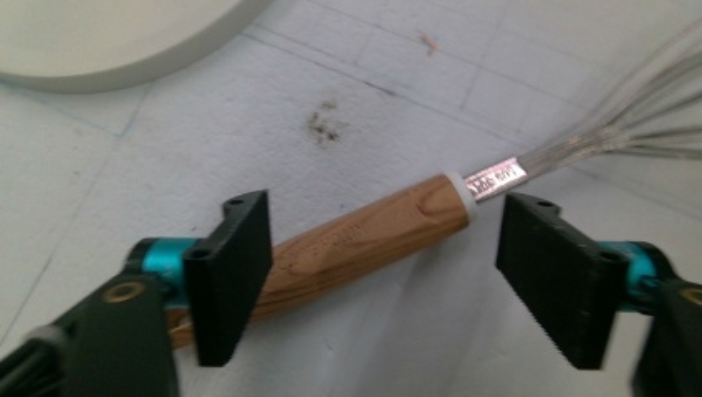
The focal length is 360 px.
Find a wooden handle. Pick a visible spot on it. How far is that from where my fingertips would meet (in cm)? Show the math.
Where the fingertips would meet: at (381, 222), depth ≈ 11.4 cm
Wooden handle: at (365, 240), depth ≈ 12.1 cm
Ahead = object depth − fingertip depth = 12.1 − 11.4 = 0.7 cm
Right of the fingertips ≈ -0.5 cm
Down from the fingertips ≈ 0.7 cm
Distance = √(ahead² + right² + down²) = √(0.7² + (-0.5)² + 0.7²) = 1.1 cm
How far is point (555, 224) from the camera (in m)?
0.080
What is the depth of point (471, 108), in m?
0.145
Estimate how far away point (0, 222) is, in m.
0.145
